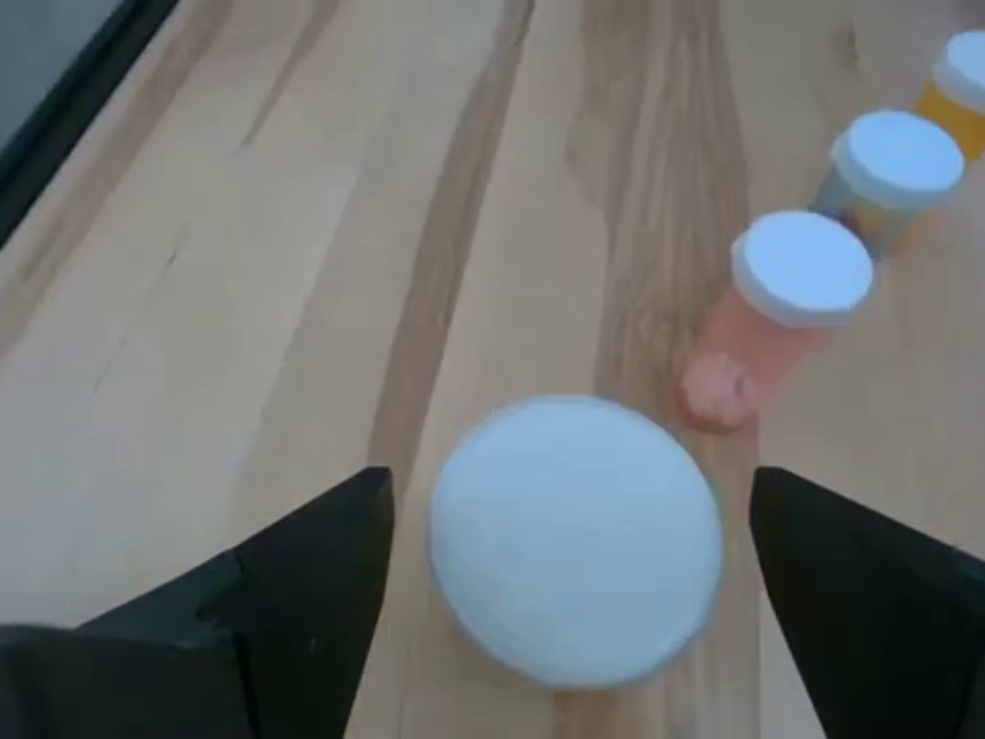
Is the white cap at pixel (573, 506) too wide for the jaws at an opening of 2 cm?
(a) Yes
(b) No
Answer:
a
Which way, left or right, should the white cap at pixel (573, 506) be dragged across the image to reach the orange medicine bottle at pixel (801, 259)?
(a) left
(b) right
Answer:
b
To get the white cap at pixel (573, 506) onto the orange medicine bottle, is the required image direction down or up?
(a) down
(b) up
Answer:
b
